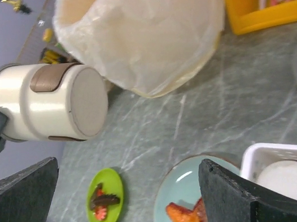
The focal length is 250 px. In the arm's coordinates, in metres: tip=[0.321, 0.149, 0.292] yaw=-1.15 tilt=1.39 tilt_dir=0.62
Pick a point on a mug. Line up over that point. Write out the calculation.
Mug: pixel (46, 102)
Spot straight below the gripper: (291, 206)
Error right in the image ~ -0.060 m
Error up in the image ~ 0.055 m
Image right, in the arm's axes = (cos(yaw), sin(yaw)) = (cos(-1.15), sin(-1.15)) = (0.408, -0.913)
Image up, in the arm's axes = (-sin(yaw), cos(yaw)) = (0.913, 0.408)
Move = error right * image right + error up * image up = -0.060 * (0.408, -0.913) + 0.055 * (0.913, 0.408) = (0.026, 0.077) m
New position = tip + move = (0.321, 0.149) + (0.026, 0.077) = (0.347, 0.226) m
Length of the move = sqrt(0.026**2 + 0.077**2) = 0.081 m
Lined up before moving (within 0.02 m)? 0.081 >= 0.02, so no
